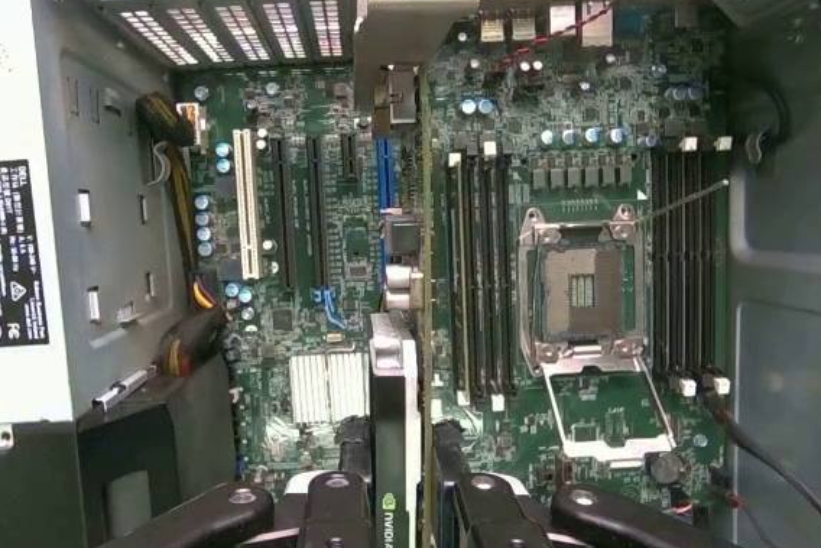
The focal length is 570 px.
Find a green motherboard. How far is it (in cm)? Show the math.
Pixel: (574, 132)
Edges: (199, 260), (723, 256)
Apparent span = sqrt((723 - 199)^2 + (260 - 256)^2) = 524 px
Physical span: about 31.6 cm
Distance from the camera = focal length * physical span / apparent span = 570 * 31.6 / 524 = 34.4 cm
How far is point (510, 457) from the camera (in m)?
0.354
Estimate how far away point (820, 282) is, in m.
0.280
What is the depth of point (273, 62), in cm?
32.7
